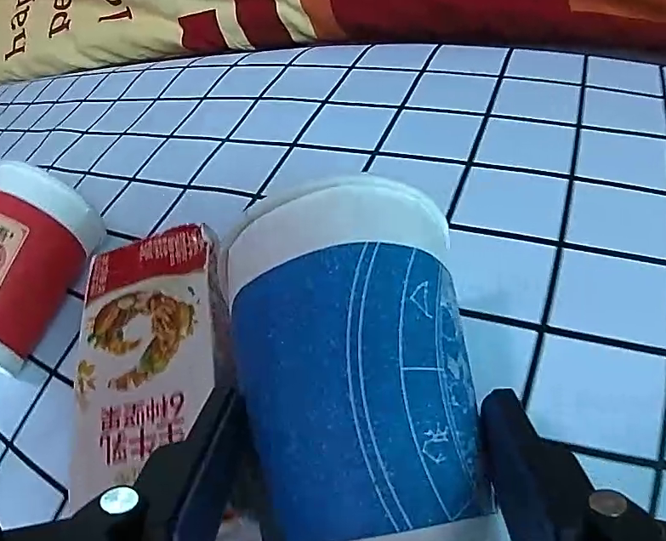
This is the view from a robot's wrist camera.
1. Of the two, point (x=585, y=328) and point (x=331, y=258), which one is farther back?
Point (x=585, y=328)
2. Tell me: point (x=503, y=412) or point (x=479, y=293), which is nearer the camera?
Point (x=503, y=412)
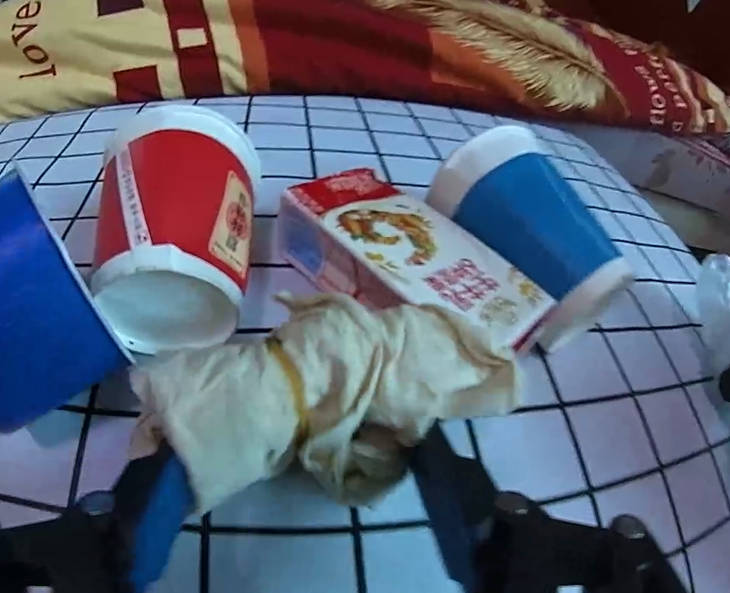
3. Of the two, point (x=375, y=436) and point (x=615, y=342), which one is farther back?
Point (x=615, y=342)
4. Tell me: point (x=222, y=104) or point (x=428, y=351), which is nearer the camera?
Point (x=428, y=351)
